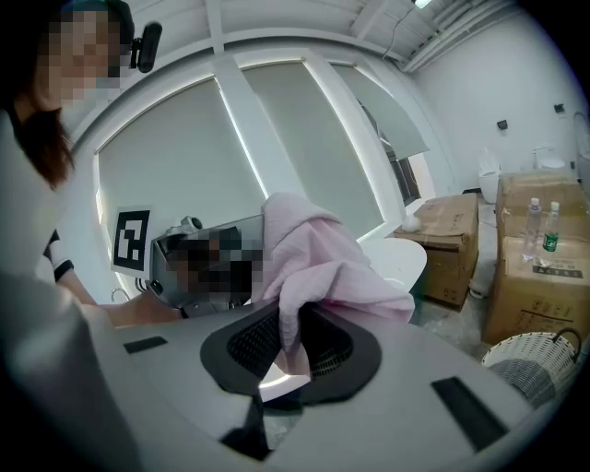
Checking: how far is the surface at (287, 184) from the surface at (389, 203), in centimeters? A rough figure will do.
99cm.
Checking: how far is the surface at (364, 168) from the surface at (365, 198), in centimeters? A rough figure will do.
31cm.
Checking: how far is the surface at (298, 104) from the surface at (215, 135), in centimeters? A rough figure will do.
81cm.
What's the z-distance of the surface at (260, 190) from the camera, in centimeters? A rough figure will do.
104cm.
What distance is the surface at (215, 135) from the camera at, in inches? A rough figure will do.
36in.
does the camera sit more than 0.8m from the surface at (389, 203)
Yes.
